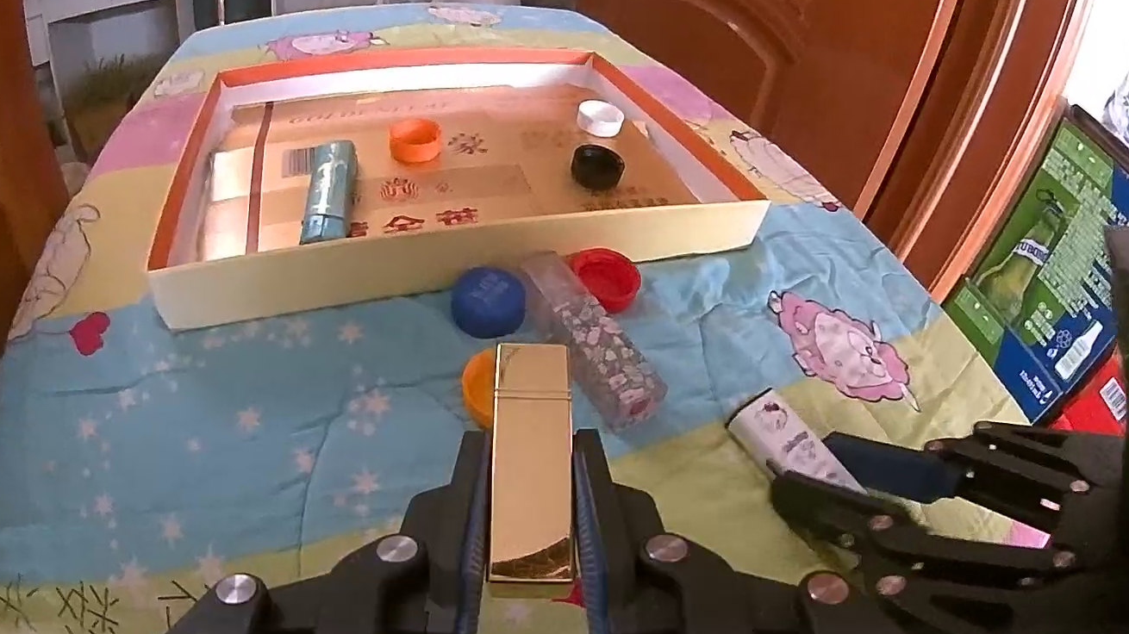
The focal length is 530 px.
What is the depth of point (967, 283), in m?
0.535
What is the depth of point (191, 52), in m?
0.437
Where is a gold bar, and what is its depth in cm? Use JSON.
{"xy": [531, 432], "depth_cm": 11.6}
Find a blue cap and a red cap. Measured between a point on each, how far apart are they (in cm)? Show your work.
Blue cap: at (488, 296), depth ≈ 20.7 cm
Red cap: at (608, 273), depth ≈ 23.5 cm
Difference in the image plane ≈ 5.2 cm
Depth difference = 23.5 - 20.7 = 2.8 cm
Distance = sqrt(difference in the image plane^2 + depth difference^2) = sqrt(5.2^2 + 2.8^2) = 5.9 cm
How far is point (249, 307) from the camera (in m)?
0.190
